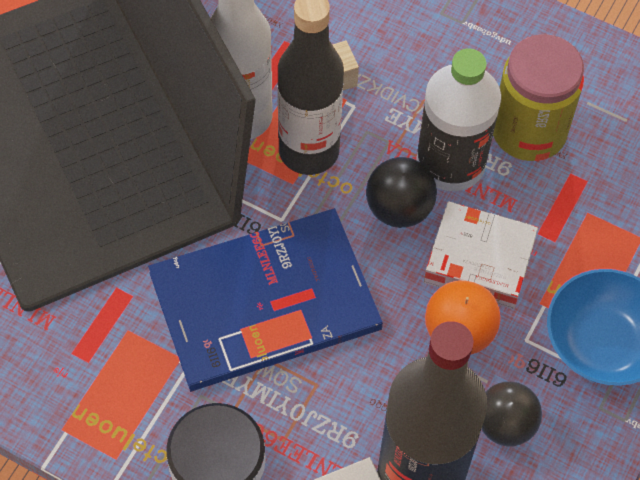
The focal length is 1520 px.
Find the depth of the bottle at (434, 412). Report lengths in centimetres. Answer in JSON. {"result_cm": 112}
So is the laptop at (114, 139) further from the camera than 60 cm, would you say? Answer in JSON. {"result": true}
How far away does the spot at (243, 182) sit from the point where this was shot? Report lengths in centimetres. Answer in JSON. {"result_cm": 138}
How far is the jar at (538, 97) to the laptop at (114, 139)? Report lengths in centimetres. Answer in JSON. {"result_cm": 41}
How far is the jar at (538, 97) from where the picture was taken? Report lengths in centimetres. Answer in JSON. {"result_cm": 138}
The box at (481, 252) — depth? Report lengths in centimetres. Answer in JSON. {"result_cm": 140}
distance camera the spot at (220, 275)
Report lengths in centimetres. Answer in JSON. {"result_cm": 140}
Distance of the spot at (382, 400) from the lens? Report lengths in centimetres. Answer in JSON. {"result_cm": 136}
